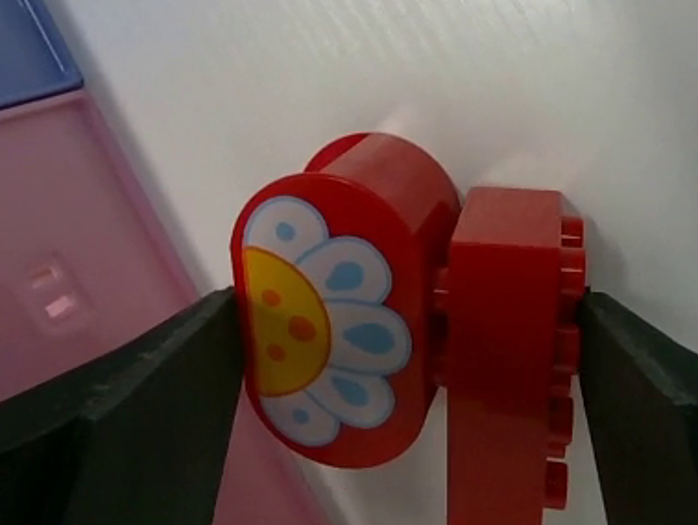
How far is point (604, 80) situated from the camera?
0.131m

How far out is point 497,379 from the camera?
130 millimetres

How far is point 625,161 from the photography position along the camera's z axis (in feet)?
0.447

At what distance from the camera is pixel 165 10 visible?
0.520 feet

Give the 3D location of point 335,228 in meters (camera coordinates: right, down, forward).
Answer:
(-0.002, -0.006, 0.128)

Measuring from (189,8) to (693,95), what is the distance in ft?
0.345

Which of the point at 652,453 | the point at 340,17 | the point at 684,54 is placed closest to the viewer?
the point at 652,453

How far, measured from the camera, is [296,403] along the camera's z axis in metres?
0.146

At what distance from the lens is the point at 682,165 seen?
132 millimetres

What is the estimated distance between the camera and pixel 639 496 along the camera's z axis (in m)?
0.104

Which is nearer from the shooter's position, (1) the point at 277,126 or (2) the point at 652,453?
(2) the point at 652,453

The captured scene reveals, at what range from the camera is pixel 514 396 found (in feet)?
0.428

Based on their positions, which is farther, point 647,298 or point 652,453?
point 647,298

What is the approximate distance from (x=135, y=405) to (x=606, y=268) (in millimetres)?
95

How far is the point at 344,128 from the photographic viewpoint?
0.155m

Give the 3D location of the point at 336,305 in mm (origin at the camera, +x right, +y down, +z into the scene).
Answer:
(-2, 8, 134)

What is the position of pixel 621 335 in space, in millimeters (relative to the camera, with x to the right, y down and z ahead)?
(44, 12, 114)

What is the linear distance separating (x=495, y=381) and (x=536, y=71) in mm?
60

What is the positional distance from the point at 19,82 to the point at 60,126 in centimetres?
1.2

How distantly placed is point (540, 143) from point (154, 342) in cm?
8.0

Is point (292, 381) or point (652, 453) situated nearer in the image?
point (652, 453)

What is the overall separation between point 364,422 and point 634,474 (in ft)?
0.174

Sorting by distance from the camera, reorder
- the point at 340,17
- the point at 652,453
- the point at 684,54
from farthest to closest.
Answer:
1. the point at 340,17
2. the point at 684,54
3. the point at 652,453
